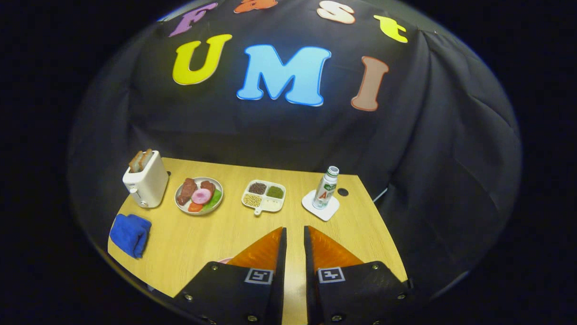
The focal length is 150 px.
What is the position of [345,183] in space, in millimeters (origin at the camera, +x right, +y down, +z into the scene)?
(296, 126, 750)

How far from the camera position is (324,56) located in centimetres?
42.4

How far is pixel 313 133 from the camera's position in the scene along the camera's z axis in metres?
0.630

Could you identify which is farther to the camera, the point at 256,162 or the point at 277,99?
the point at 256,162

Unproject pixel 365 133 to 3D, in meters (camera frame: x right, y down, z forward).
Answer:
(0.358, -0.159, 0.638)

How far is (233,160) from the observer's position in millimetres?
693

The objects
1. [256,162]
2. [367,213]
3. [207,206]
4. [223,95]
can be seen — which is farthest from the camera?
[256,162]

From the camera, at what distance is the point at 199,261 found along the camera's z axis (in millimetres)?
277

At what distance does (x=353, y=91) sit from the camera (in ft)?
1.687

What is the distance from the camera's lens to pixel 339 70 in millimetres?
459

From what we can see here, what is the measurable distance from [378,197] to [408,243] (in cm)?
40.2

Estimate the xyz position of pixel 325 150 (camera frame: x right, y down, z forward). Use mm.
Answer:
(171, -62, 691)

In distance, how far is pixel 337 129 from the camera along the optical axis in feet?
2.057

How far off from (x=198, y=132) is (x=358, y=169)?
830 millimetres

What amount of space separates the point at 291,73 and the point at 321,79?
115 millimetres

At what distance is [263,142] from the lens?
0.645 m

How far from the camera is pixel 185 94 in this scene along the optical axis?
0.474 m

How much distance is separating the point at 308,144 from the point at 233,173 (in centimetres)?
37.2

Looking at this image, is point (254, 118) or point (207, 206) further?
point (254, 118)

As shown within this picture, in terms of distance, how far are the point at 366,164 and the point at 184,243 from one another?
0.884 m

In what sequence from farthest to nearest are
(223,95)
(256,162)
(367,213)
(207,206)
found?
(256,162), (367,213), (223,95), (207,206)

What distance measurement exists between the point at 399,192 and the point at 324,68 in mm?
763
